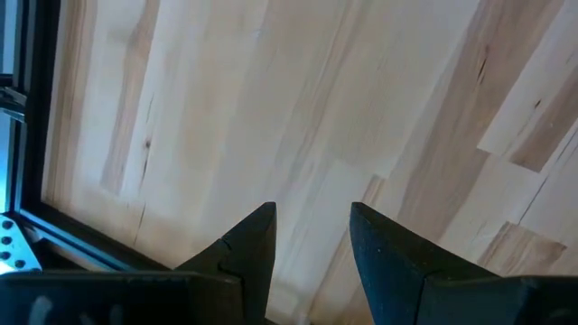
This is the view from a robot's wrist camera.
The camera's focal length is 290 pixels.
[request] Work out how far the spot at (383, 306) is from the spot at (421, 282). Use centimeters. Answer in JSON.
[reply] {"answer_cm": 2.3}
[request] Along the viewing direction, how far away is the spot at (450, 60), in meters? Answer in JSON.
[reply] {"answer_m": 0.197}
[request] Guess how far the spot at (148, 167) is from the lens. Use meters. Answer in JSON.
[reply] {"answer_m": 0.275}
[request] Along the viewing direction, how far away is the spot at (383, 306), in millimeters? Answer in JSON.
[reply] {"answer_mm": 78}
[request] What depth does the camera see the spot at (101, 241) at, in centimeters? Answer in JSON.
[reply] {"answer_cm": 30.0}
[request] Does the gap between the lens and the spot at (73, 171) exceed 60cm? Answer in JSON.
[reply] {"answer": false}
